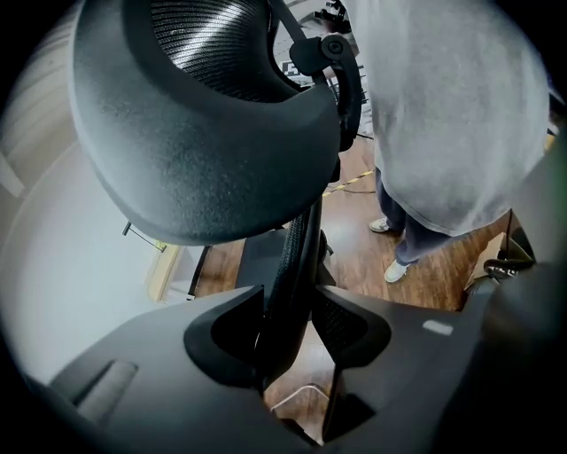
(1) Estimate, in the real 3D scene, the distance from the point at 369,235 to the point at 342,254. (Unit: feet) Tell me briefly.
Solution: 0.9 ft or so.
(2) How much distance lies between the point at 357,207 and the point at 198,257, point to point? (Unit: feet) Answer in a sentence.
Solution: It comes to 7.6 ft.
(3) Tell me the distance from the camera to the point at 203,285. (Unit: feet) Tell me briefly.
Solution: Depth: 5.4 ft.
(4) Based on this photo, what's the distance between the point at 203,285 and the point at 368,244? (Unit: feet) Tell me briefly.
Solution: About 6.9 ft.
